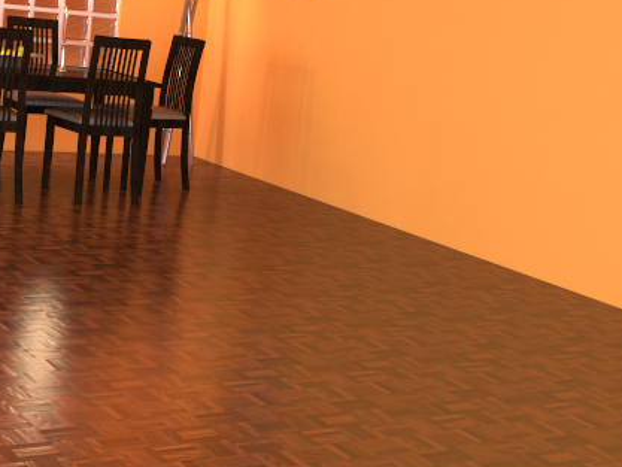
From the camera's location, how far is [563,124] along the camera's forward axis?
5605mm

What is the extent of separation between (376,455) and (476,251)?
2.89 metres

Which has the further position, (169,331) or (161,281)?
(161,281)

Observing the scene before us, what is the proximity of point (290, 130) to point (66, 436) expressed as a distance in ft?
14.4

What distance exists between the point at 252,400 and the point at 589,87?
249 cm

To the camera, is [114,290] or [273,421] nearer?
[273,421]

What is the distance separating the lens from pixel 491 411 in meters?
3.78

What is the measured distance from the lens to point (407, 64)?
6534 millimetres

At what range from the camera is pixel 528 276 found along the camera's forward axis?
5.77 meters

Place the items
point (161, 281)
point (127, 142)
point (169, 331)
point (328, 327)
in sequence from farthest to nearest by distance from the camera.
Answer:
point (127, 142) > point (161, 281) > point (328, 327) > point (169, 331)

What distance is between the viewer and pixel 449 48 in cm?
626

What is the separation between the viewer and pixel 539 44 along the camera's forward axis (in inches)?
226

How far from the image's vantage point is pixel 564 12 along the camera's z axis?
5.59 m

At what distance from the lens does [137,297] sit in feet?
15.3

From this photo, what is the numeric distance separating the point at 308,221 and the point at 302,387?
276 cm

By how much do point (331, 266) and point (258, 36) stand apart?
2.61m

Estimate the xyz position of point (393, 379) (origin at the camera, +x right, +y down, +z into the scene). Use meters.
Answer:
(0.25, 0.44, 3.99)

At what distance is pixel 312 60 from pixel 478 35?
1421mm

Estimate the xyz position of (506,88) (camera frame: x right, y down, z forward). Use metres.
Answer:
(0.88, -0.65, 5.92)

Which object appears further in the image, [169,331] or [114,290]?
[114,290]

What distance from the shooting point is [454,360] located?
428 cm

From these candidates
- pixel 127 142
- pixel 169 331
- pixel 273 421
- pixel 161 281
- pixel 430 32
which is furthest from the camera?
pixel 127 142

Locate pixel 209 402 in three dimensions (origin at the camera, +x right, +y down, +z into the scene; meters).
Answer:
(-0.27, 0.45, 3.60)
